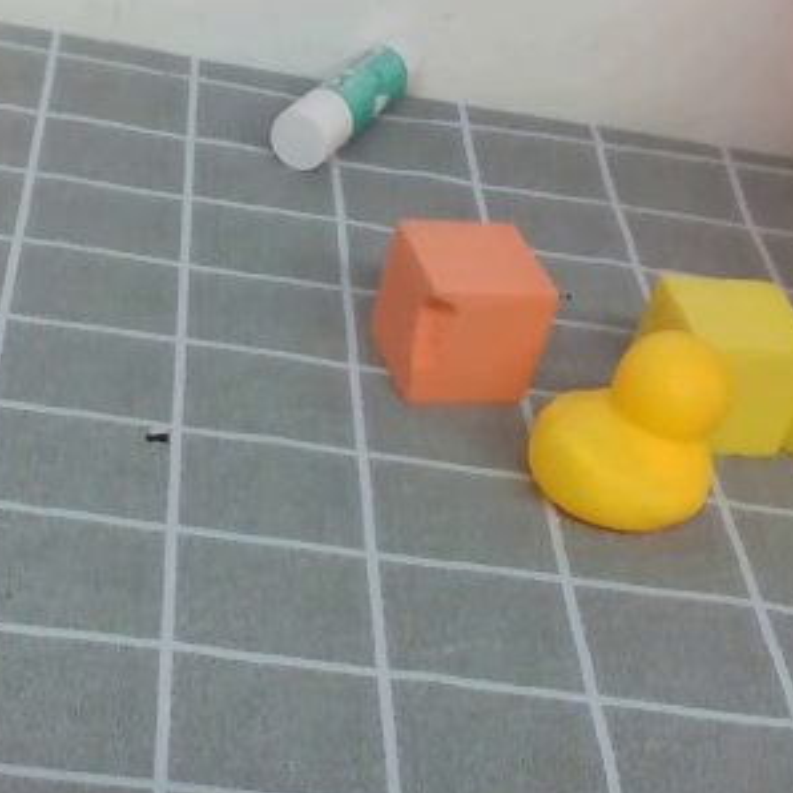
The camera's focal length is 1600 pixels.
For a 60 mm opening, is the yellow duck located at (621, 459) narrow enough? yes
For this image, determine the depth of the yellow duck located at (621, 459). 419 mm
